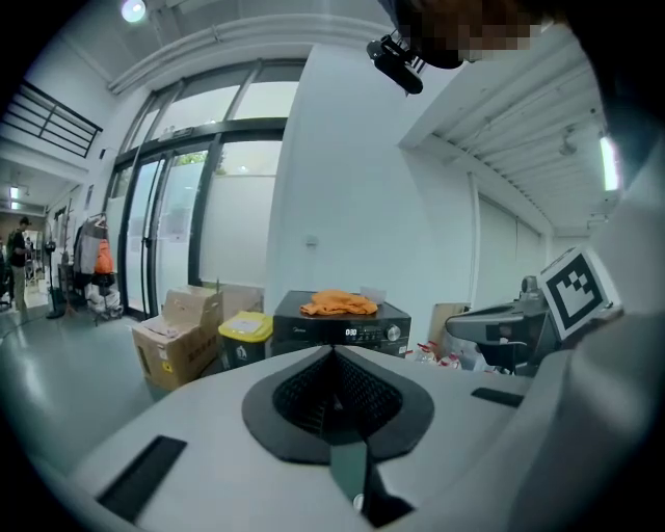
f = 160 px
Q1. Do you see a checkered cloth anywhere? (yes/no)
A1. no

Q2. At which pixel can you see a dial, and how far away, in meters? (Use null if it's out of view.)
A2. 394,334, 0.61 m

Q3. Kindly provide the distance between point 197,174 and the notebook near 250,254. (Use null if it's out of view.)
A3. null

